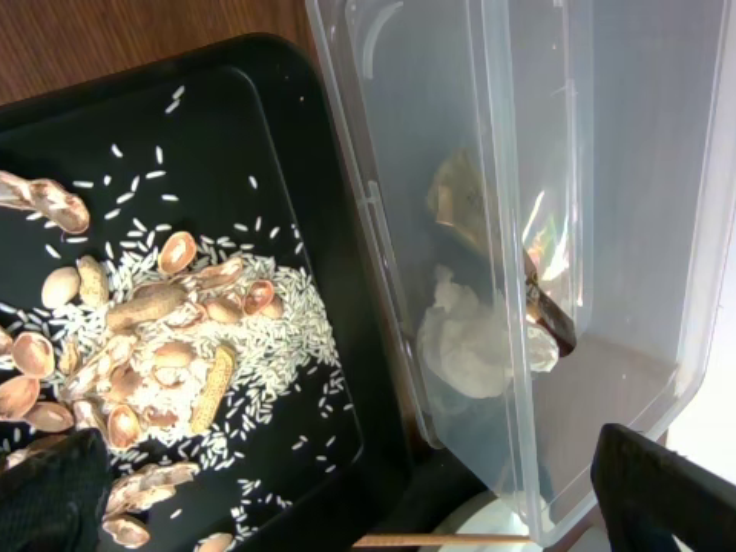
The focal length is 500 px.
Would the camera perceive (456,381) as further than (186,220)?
Yes

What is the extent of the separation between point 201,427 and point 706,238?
0.31m

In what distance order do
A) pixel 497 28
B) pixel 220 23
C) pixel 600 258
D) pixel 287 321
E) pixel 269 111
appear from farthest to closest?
pixel 600 258
pixel 287 321
pixel 269 111
pixel 220 23
pixel 497 28

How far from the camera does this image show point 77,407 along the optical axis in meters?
0.21

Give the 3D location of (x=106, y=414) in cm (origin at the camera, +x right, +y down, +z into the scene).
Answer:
(-11.5, 6.1, 21.4)

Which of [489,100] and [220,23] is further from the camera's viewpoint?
[220,23]

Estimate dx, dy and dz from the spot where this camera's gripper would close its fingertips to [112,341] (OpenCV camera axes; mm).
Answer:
(-104, -7, 110)

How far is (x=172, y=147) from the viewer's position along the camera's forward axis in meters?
0.20

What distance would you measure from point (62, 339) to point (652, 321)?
1.216ft

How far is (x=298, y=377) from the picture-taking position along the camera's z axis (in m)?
0.28

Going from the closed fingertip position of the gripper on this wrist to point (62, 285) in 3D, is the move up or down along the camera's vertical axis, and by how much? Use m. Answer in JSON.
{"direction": "up", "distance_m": 0.030}

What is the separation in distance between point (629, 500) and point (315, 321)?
200 mm

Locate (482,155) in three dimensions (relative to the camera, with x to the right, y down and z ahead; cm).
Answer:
(4.2, -4.4, 18.4)

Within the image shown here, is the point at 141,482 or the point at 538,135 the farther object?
the point at 538,135

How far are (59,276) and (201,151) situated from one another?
2.96 inches

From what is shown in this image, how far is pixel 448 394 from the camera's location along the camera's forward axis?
314 millimetres

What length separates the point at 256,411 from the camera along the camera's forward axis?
26.7cm

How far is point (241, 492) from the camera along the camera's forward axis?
0.28 m

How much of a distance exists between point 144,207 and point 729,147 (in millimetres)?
308

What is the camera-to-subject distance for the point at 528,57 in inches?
11.75

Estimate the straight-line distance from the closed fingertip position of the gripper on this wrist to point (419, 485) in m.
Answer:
0.31

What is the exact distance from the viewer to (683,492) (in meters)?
0.07

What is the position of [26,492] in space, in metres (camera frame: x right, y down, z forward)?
(-0.050, 0.032, 0.070)

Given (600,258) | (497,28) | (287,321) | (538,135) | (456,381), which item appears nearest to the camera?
(497,28)

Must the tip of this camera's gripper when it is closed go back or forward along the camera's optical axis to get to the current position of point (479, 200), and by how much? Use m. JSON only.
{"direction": "forward", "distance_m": 0.101}

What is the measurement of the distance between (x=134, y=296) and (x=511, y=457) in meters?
0.20

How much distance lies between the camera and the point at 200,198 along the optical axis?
21.3cm
